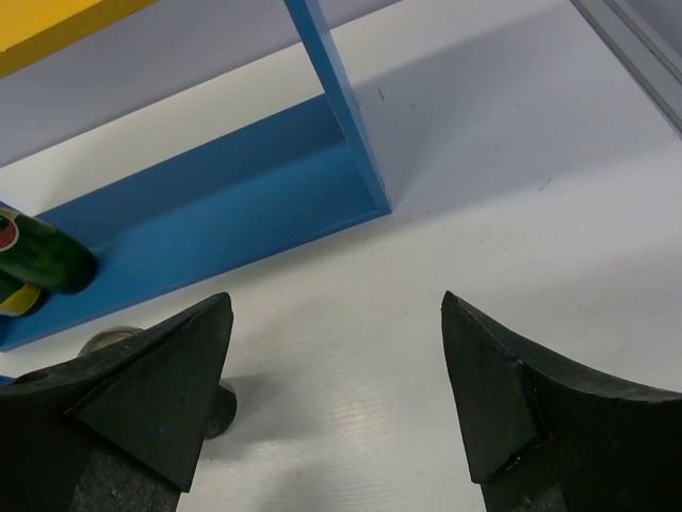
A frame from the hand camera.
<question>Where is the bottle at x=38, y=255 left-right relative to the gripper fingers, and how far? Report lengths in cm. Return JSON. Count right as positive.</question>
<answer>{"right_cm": -33.1}</answer>
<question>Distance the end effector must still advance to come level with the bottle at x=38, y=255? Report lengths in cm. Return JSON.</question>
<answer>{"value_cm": 20.0}</answer>
